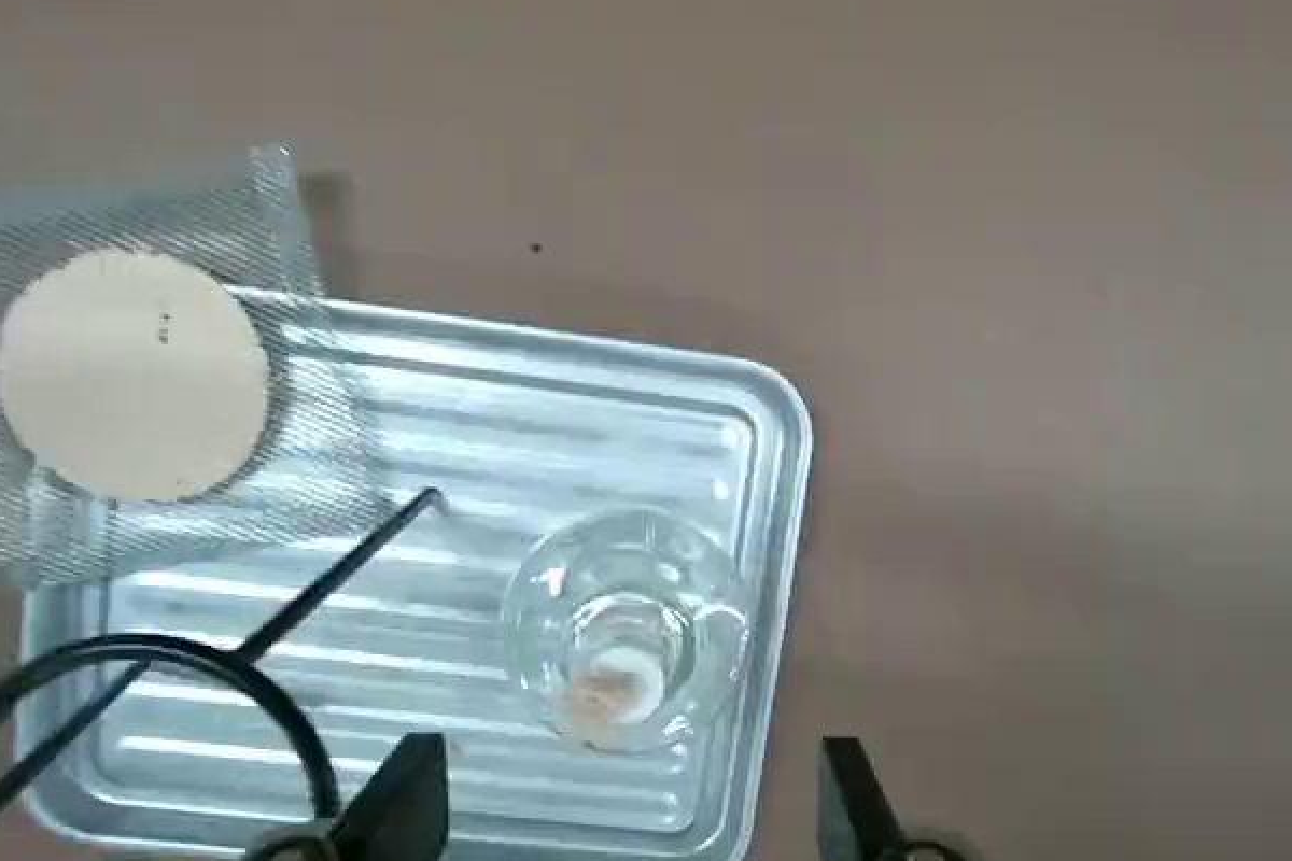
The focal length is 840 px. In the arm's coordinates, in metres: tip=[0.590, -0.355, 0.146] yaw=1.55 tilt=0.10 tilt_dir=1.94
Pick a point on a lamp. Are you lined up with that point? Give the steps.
Lamp: at (616, 644)
Going straight down, the gripper lands at: (630, 674)
Gap right in the image ≈ -0.003 m
Gap up in the image ≈ 0.005 m
Image right, in the arm's axes = (cos(yaw), sin(yaw)) = (cos(1.55), sin(1.55)) = (0.021, 1.000)
Image up, in the arm's axes = (-sin(yaw), cos(yaw)) = (-1.000, 0.021)
Move = gap right * image right + gap up * image up = -0.003 * (0.021, 1.000) + 0.005 * (-1.000, 0.021) = (-0.005, -0.003) m
Target = tip + move = (0.590, -0.355) + (-0.005, -0.003) = (0.585, -0.358) m
Length of the move = sqrt((-0.005)^2 + (-0.003)^2) = 0.006 m
Lined up (within 0.02 m)? 0.006 < 0.02, so yes
